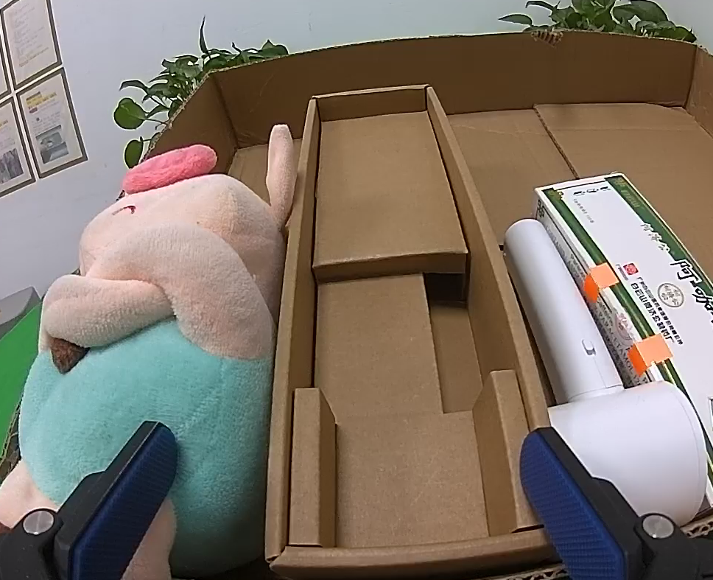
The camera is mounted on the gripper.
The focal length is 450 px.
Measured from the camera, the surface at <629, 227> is 20.1 cm away.
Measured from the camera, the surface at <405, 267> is 20.7 cm away.
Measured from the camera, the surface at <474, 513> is 12.9 cm away.
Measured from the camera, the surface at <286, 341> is 15.3 cm away.
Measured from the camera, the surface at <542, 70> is 33.7 cm away.
